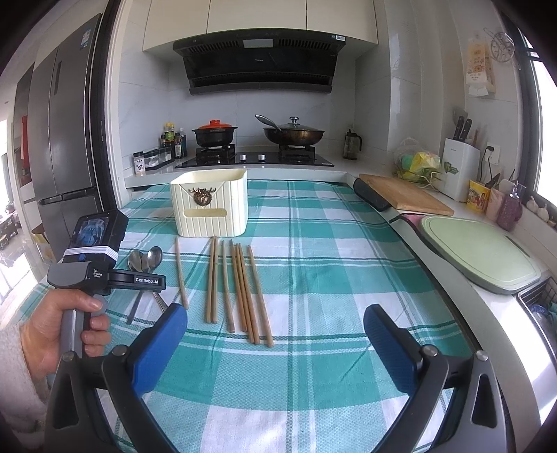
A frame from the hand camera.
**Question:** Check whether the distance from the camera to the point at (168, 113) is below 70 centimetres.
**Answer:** No

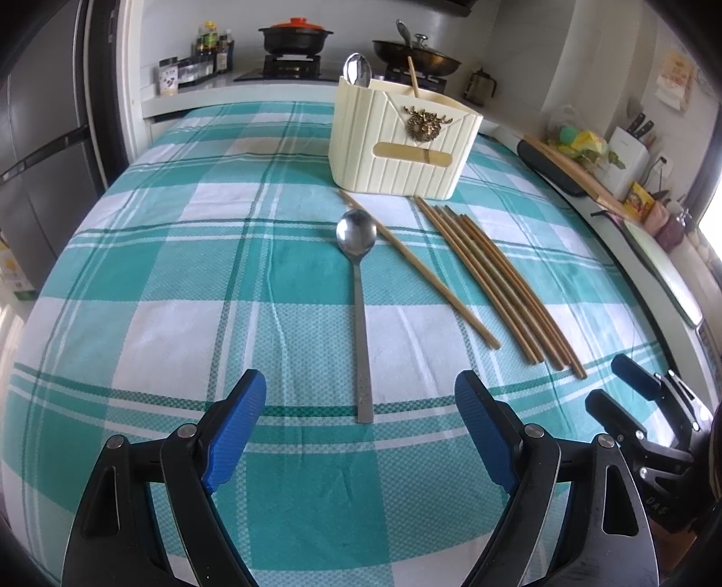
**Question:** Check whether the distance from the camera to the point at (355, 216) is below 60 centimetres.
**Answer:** Yes

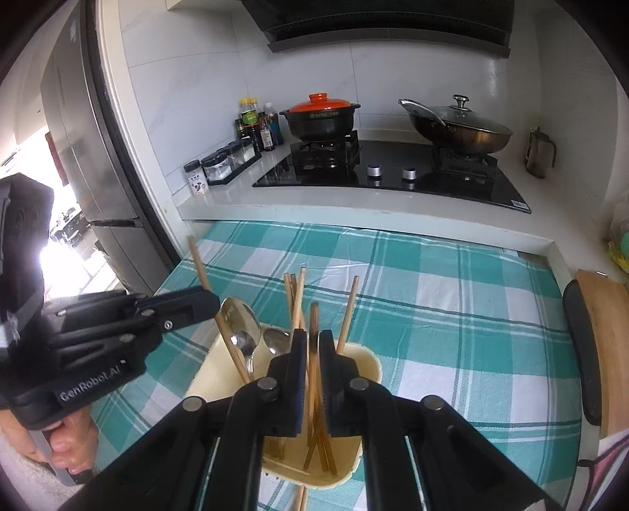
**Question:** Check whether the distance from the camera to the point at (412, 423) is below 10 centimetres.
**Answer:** Yes

